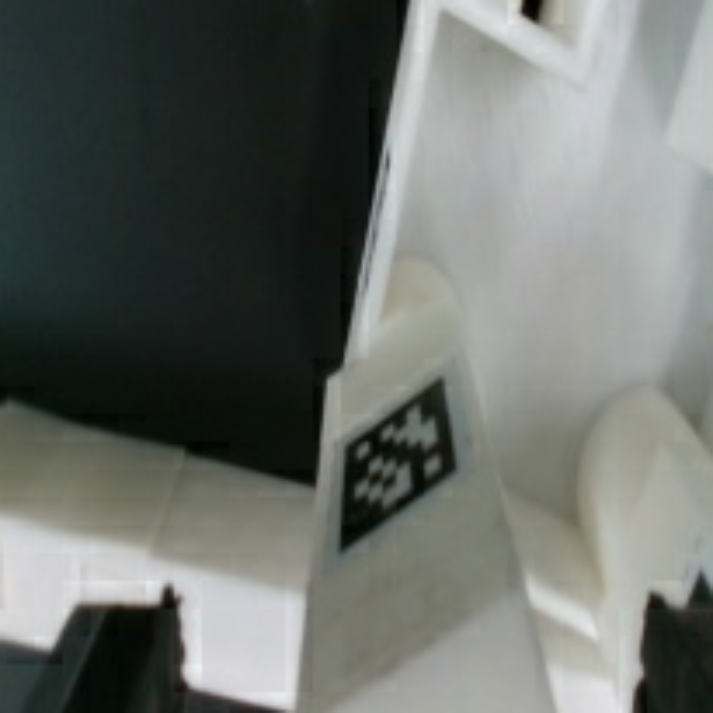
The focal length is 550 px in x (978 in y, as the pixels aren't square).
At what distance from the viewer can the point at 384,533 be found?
80 mm

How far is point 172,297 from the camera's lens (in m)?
0.15

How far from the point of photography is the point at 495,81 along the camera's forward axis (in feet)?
0.44

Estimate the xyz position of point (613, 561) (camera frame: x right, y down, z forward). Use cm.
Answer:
(6.4, 2.9, 13.6)

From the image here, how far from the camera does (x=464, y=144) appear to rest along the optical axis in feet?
0.45

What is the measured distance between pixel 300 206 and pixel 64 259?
0.06 m

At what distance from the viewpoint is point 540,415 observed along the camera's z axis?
153 mm

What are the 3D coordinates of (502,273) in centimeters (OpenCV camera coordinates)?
(3.9, -1.2, 14.4)

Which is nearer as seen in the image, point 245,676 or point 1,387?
point 245,676

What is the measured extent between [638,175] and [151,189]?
124 mm

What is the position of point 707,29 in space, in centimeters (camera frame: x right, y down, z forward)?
(8.5, -4.4, 13.0)

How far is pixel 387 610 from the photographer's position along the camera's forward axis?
71 mm

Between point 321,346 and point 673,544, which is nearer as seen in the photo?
point 673,544

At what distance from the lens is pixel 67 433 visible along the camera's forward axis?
151mm

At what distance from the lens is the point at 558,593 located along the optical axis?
142 mm

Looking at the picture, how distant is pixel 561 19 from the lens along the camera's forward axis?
0.386 ft

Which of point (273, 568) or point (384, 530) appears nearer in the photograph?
point (384, 530)

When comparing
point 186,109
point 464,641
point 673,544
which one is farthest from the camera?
point 186,109

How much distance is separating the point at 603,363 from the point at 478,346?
35 millimetres

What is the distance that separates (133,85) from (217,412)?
0.170ft

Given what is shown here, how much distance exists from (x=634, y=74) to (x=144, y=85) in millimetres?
120

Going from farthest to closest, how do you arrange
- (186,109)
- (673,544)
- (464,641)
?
(186,109) → (673,544) → (464,641)

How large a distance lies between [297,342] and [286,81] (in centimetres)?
3.8
